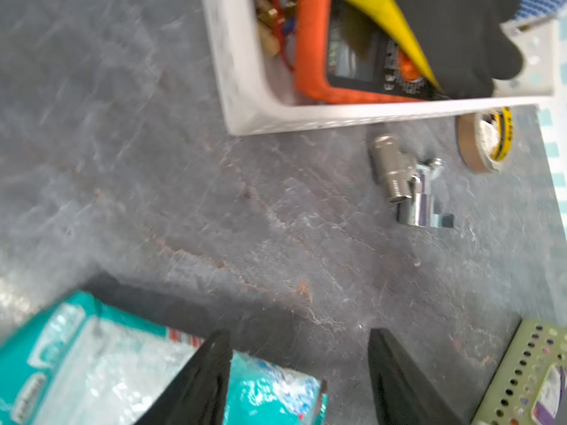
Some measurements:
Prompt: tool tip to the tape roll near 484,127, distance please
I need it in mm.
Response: about 334 millimeters

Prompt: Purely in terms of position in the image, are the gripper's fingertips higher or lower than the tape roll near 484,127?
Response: lower

